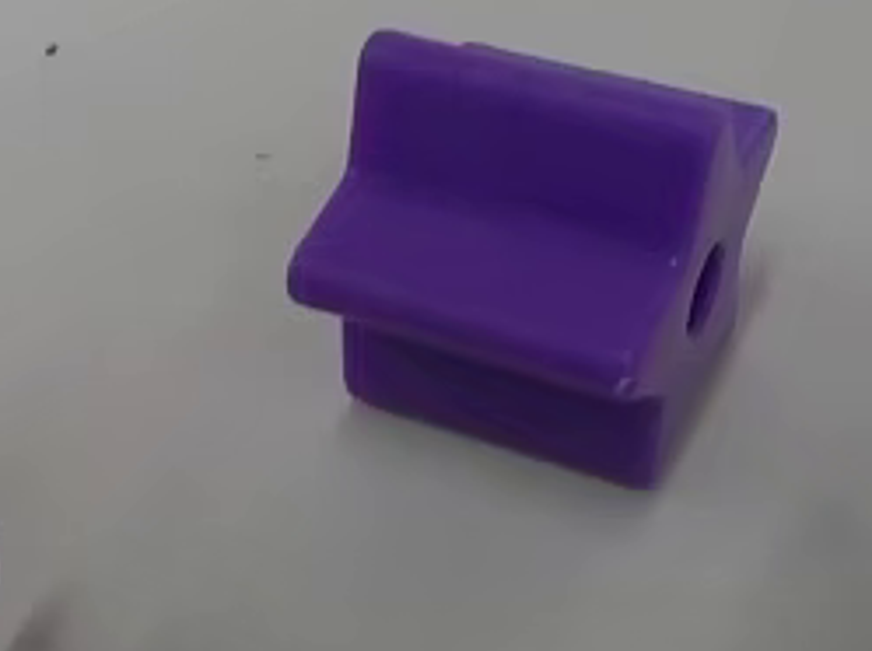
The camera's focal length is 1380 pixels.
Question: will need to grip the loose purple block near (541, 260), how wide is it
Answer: 3.5 cm

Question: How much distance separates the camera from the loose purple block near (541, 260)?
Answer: 10.2 cm

